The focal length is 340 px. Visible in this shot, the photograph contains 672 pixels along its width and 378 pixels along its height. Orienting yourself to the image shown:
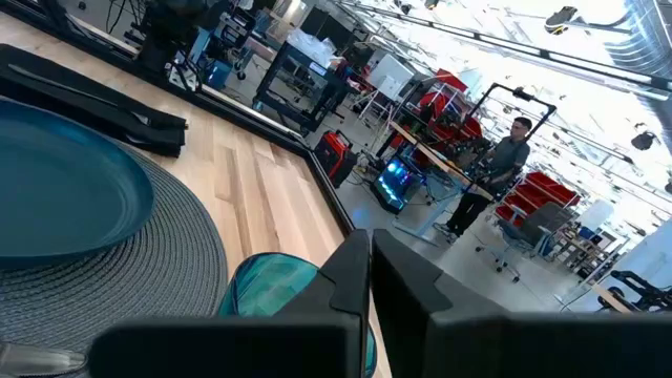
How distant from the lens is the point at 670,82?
10.924 feet

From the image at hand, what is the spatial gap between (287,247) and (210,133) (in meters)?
0.282

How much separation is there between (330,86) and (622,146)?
3.634m

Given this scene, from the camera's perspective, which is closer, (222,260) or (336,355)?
(336,355)

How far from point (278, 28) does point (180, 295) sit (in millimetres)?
3922

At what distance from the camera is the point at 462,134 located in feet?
12.303

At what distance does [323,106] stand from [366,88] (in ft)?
2.653

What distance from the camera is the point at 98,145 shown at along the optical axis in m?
0.343

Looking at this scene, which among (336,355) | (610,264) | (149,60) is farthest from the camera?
(610,264)

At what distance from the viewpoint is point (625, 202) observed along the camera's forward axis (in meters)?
4.100

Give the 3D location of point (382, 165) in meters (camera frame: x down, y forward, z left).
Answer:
(-0.297, 4.022, -0.598)

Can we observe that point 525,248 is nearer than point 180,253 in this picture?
No

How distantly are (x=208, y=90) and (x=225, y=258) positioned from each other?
0.520 m

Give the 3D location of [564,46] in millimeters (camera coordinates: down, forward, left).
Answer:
(-1677, 3951, -2712)

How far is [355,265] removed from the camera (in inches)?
3.07

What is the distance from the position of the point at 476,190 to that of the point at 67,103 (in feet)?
10.743

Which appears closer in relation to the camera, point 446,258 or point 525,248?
point 446,258

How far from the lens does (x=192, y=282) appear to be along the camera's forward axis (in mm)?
302

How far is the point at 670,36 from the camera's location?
3172 millimetres

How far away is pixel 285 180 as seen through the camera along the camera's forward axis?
0.631 m

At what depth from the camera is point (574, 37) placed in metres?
3.857

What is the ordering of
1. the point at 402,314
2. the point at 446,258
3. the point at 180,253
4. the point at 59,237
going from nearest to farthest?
1. the point at 402,314
2. the point at 59,237
3. the point at 180,253
4. the point at 446,258

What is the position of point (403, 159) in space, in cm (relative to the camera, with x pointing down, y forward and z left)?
(-34.2, 370.4, -77.8)
